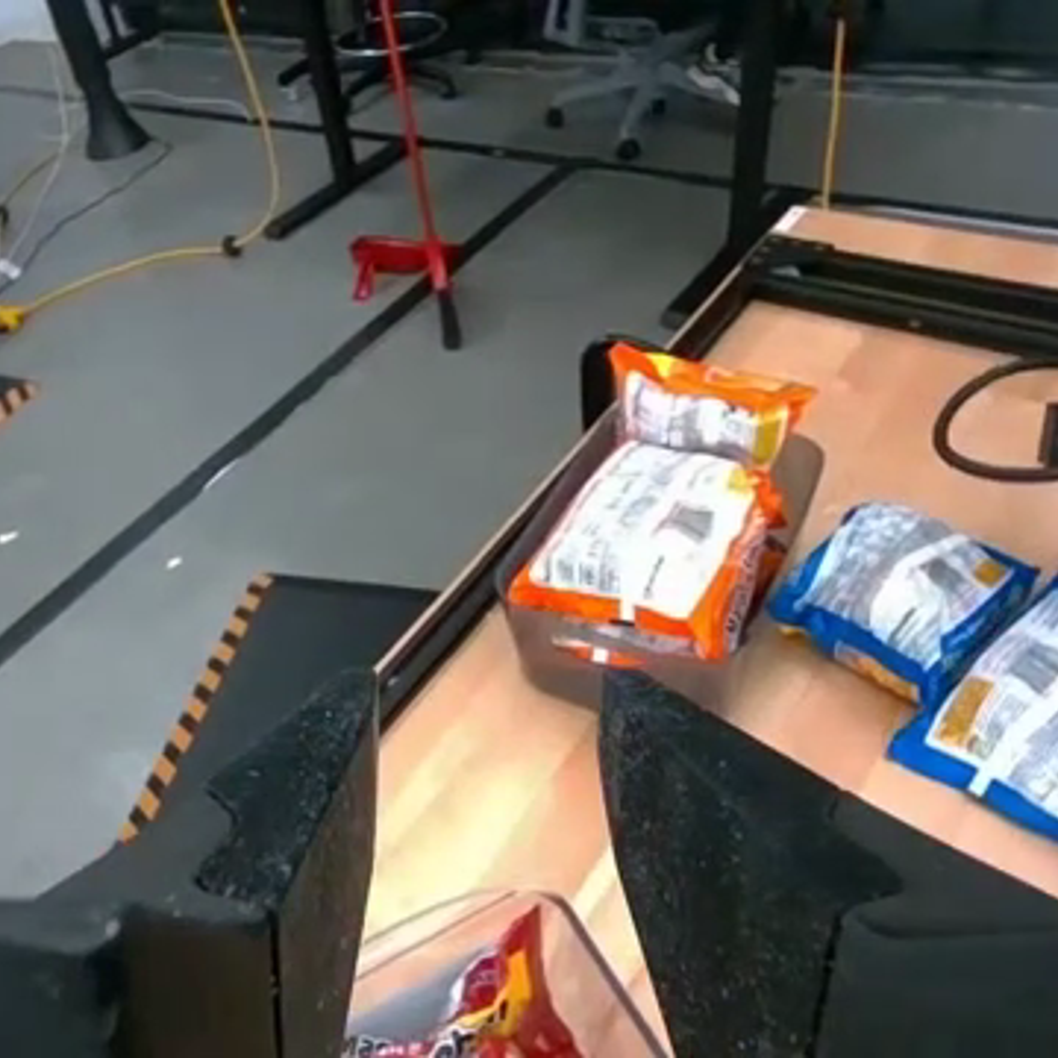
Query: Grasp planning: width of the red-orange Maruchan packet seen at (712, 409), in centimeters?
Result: 5.0
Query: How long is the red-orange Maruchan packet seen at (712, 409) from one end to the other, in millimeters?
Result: 100
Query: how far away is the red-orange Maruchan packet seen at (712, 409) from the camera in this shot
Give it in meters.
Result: 0.544
